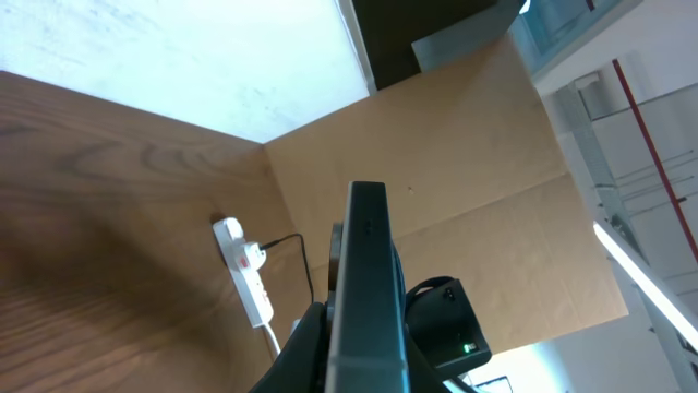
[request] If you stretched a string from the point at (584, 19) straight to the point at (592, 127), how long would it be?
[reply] roughly 0.84 m
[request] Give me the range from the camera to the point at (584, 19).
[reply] Maybe 2.63 m.
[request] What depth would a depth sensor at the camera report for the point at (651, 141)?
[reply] Close to 2.58 m.
